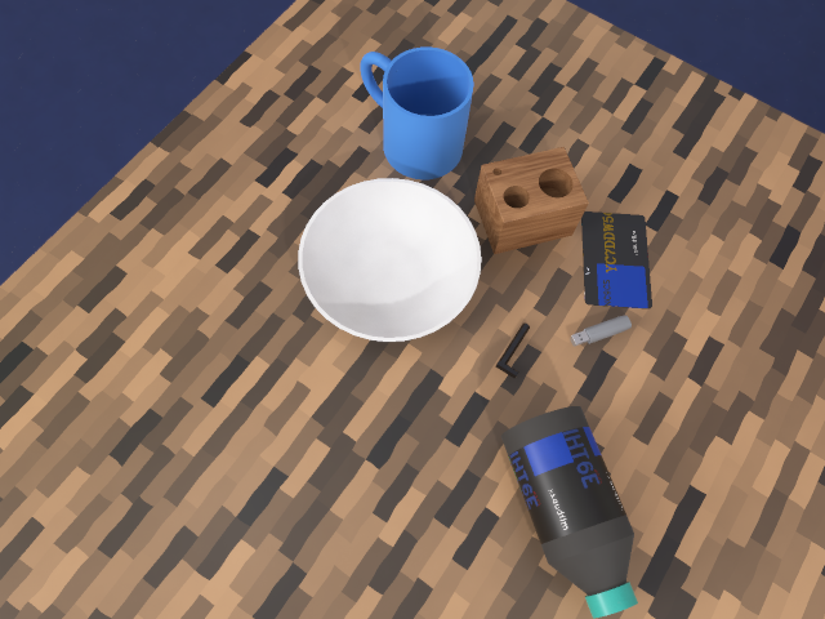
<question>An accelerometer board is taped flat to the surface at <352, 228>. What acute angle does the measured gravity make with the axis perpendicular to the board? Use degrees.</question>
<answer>35°</answer>
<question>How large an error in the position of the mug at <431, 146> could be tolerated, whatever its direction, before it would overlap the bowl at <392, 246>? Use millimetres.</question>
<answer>25mm</answer>
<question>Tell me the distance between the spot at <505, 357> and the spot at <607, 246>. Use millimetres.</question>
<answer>135mm</answer>
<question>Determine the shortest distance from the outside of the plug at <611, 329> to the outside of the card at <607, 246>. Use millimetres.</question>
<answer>10mm</answer>
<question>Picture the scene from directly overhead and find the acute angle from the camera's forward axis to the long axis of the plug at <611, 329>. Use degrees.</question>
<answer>65°</answer>
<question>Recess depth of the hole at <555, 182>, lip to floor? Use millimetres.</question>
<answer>27mm</answer>
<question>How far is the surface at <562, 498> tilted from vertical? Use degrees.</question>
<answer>64°</answer>
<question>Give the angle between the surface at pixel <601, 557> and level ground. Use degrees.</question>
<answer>34°</answer>
